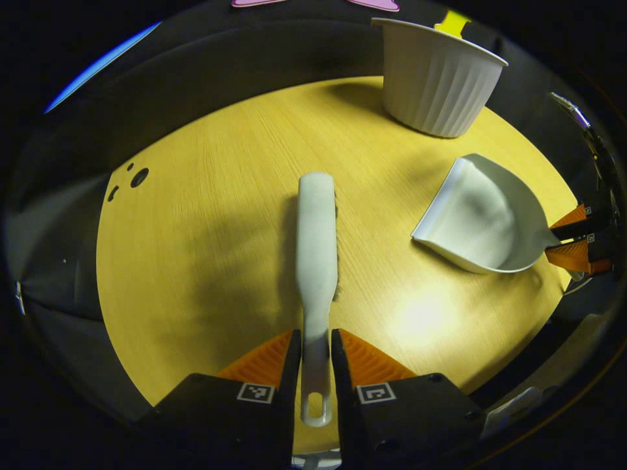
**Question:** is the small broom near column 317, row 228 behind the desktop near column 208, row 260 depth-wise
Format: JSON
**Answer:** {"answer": false}

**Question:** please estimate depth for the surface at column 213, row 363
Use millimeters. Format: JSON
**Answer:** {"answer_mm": 160}

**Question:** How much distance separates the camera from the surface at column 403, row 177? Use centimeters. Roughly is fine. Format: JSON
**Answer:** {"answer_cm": 24}

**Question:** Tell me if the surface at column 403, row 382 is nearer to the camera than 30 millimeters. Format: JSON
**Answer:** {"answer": false}

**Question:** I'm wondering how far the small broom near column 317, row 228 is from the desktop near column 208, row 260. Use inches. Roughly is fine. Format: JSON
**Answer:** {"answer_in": 5}

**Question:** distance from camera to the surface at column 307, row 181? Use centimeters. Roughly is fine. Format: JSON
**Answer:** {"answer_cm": 17}

